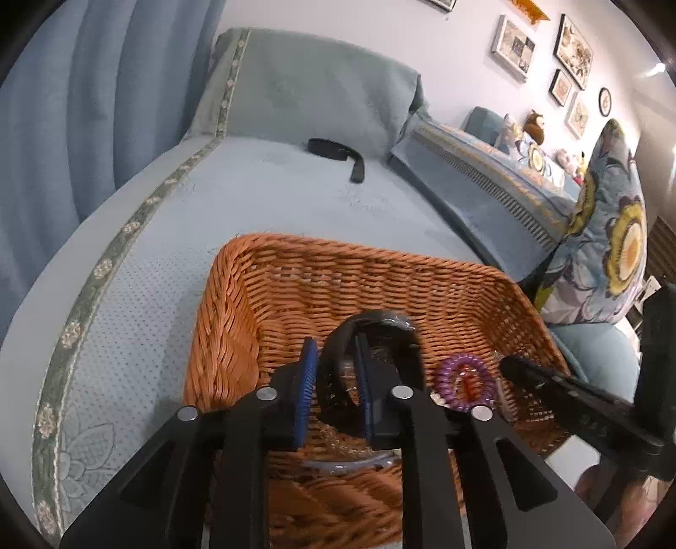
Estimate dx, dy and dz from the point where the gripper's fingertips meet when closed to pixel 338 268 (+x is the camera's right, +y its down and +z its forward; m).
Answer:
(0.001, -0.043, 0.072)

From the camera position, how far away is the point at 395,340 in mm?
130

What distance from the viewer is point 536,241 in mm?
381

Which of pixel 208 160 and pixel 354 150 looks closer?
pixel 208 160

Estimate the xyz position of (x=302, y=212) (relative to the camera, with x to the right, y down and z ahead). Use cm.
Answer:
(-5.2, -9.9, 37.6)

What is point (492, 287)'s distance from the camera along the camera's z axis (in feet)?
0.814

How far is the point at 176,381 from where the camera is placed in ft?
0.472

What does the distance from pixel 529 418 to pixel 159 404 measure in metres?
0.295

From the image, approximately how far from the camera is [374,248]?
21.1cm

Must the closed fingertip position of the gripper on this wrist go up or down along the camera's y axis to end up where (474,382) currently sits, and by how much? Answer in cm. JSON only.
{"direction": "down", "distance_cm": 4.7}

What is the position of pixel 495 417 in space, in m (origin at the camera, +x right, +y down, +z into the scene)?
(0.049, 0.043, 0.062)

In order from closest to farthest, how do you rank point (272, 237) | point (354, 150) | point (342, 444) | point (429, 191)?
point (342, 444) → point (272, 237) → point (429, 191) → point (354, 150)

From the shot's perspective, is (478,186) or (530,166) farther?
(530,166)

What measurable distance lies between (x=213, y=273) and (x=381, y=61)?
1.027 metres

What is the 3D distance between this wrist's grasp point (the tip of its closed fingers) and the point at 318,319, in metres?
0.080

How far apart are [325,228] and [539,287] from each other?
379mm

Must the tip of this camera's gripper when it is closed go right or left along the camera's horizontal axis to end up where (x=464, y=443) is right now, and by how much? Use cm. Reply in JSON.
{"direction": "right", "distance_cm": 3.8}

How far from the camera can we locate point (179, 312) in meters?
0.186

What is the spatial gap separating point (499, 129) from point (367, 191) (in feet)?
3.074

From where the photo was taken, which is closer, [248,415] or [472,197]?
[248,415]

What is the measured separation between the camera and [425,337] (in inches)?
8.73

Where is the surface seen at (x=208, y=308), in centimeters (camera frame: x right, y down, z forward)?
(-6.8, 1.5, 12.4)

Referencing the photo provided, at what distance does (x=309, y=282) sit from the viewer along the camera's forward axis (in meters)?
0.202

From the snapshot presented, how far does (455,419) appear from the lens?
6.8cm

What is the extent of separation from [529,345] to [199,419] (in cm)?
27.2

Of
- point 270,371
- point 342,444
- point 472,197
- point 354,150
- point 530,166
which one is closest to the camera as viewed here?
point 342,444

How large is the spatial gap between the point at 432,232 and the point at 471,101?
1066 millimetres
